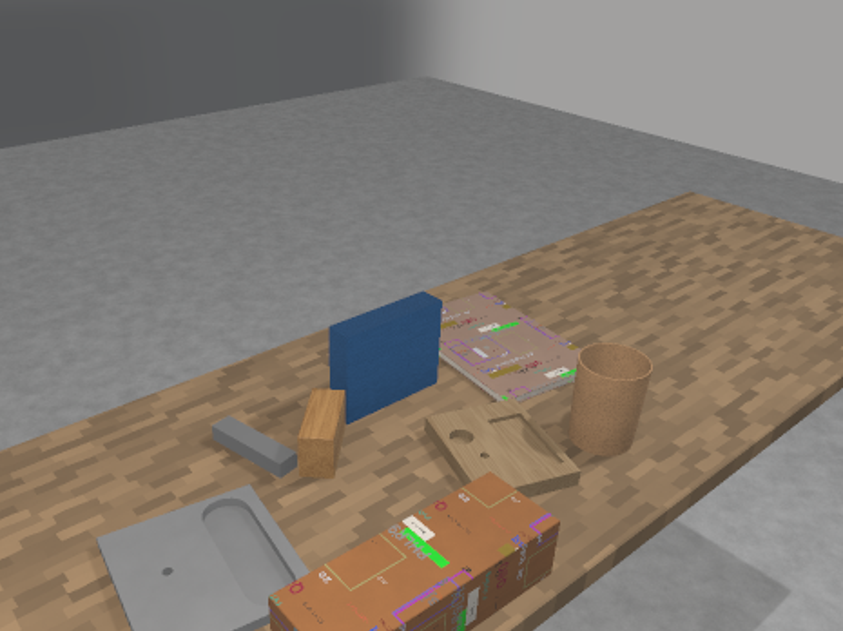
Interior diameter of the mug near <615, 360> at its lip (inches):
3 in
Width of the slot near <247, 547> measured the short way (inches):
2 in
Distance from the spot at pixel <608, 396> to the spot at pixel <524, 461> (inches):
4 in
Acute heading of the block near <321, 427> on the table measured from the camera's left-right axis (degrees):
87°
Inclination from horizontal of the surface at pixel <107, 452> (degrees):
0°
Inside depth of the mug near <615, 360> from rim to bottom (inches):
4 in
